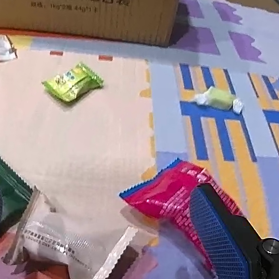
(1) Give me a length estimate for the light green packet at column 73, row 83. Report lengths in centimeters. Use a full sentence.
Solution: Judging from the image, the light green packet at column 73, row 83 is about 4.6cm long.
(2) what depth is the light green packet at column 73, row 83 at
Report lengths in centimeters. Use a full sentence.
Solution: Relative to the camera, the light green packet at column 73, row 83 sits at a depth of 24.6cm.
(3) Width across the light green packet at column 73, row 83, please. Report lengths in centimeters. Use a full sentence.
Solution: For the light green packet at column 73, row 83, the width is 2.7cm.
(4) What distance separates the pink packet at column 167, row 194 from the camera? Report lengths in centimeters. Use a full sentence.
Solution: Measured from the camera, the pink packet at column 167, row 194 is 16.3cm away.
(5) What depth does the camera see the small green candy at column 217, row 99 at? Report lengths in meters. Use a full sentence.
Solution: From the lens, the small green candy at column 217, row 99 is about 0.245m away.
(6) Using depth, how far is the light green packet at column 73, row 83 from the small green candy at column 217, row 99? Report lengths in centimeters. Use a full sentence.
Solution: The Euclidean distance from the light green packet at column 73, row 83 to the small green candy at column 217, row 99 measures 12.8cm.
